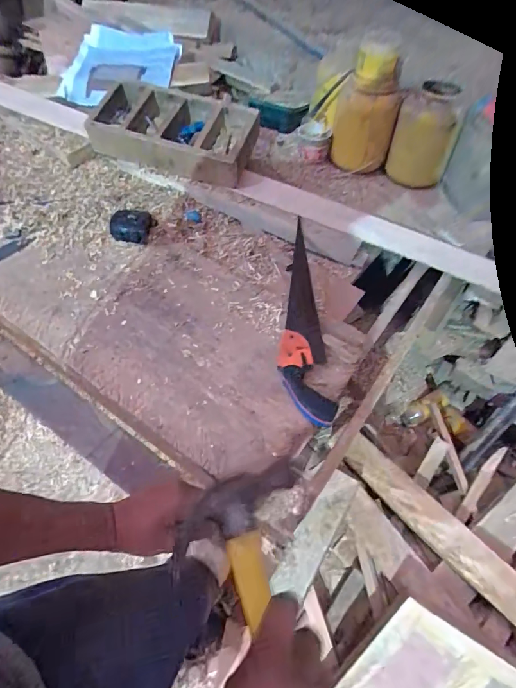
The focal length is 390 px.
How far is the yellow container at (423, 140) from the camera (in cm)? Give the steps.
Endpoints: (439, 80), (410, 189)
Actual size ≈ 28.7 cm
Apparent size = √((439 − 410)² + (189 − 80)²) = 113 px
Depth = focal length × actual size ÷ apparent size = 390 × 28.7 ÷ 113 = 99.1 cm
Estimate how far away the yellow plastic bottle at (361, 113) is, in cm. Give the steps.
Endpoints: (385, 39), (352, 173)
Actual size ≈ 35.3 cm
Apparent size = √((385 − 352)² + (173 − 39)²) = 138 px
Depth = focal length × actual size ÷ apparent size = 390 × 35.3 ÷ 138 = 99.8 cm
